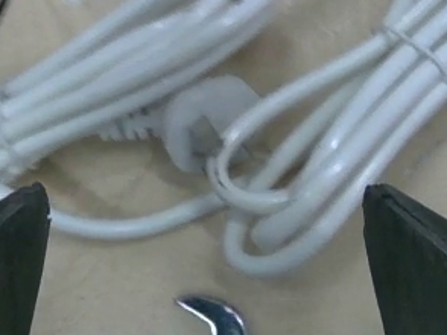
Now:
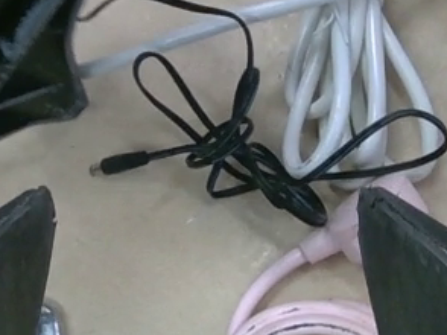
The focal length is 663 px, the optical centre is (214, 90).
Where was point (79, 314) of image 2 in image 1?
[268, 308]
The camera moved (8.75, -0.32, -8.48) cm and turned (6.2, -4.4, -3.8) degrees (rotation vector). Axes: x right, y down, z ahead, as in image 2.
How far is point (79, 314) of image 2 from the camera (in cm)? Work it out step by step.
Same point in image 1: (268, 308)
Lens distortion: small
With the camera's turn undone = (268, 308) rotated by (-6.2, 4.4, 3.8) degrees = (305, 398)
Disparity in x = 305 - 79 = 226 px
Pixels from centre = 305 - 214 = 91 px
Depth = (focal length · move right - pixels from centre · move ahead) / disparity = (663 · 8.75 - 91 · (-8.48)) / 226 = (5801.25 - (-771.68)) / 226 = 6572.93 / 226 = 29.1 cm
